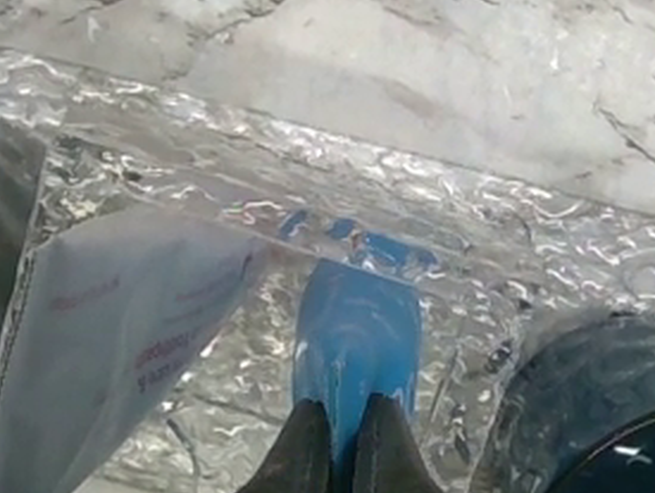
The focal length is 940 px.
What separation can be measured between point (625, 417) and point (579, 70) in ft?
0.368

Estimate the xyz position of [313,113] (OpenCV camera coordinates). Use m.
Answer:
(-0.004, -0.037, 0.266)

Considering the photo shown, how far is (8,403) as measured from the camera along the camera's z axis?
0.115m

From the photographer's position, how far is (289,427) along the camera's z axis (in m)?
0.131

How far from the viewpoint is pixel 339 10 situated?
0.261 m

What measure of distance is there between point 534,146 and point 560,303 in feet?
0.153

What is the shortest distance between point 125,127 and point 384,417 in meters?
0.163

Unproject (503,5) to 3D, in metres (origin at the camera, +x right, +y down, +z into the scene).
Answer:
(0.049, -0.066, 0.259)

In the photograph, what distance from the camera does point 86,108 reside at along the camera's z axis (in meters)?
0.268

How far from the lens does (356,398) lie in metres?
0.138

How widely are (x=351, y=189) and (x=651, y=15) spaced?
97 millimetres

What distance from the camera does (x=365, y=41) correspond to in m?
0.262

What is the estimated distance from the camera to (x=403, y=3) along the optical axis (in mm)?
260

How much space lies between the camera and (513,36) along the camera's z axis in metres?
0.260

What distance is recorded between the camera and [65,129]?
10.60 inches

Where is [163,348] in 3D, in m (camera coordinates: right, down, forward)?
(-0.030, 0.019, 0.172)
